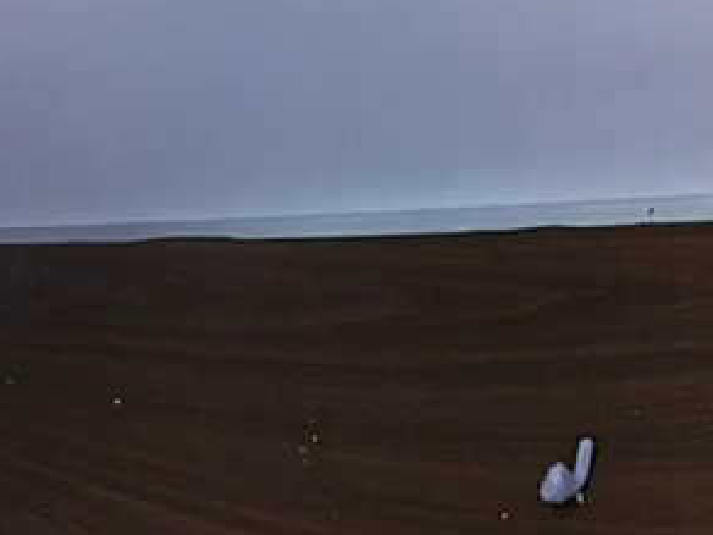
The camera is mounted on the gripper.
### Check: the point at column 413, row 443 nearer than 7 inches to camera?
No

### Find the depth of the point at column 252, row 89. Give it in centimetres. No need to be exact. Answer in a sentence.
The camera is separated from the point at column 252, row 89 by 49 centimetres.

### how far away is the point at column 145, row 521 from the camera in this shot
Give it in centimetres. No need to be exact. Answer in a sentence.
Looking through the camera, the point at column 145, row 521 is about 41 centimetres away.

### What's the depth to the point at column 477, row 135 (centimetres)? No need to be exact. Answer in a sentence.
Looking through the camera, the point at column 477, row 135 is about 46 centimetres away.

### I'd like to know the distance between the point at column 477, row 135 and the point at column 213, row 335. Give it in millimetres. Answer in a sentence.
The distance from the point at column 477, row 135 to the point at column 213, row 335 is 195 millimetres.

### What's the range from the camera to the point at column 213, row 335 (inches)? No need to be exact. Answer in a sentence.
From the viewpoint of this photo, the point at column 213, row 335 is 19 inches away.

